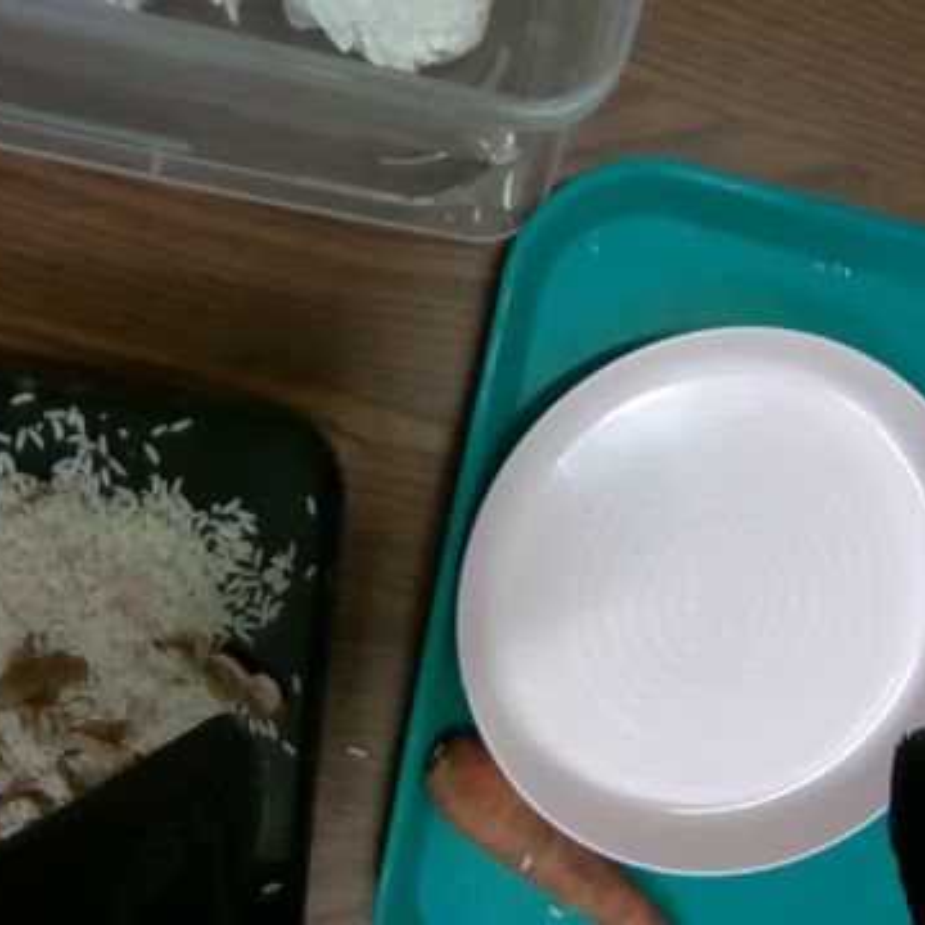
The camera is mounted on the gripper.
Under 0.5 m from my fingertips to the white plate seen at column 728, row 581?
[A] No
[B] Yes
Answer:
B
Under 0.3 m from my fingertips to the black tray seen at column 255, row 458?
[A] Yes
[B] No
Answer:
A
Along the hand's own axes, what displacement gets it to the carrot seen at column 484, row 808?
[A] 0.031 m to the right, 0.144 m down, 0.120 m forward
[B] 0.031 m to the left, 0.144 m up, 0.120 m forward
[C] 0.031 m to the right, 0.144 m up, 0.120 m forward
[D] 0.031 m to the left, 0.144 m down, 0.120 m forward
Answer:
D
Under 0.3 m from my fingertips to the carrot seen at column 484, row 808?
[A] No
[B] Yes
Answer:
B
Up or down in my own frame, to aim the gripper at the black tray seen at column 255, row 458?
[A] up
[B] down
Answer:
B
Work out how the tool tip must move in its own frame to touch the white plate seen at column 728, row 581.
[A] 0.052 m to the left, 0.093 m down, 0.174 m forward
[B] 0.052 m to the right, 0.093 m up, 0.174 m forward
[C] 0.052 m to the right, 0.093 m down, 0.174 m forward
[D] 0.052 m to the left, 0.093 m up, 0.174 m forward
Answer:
C
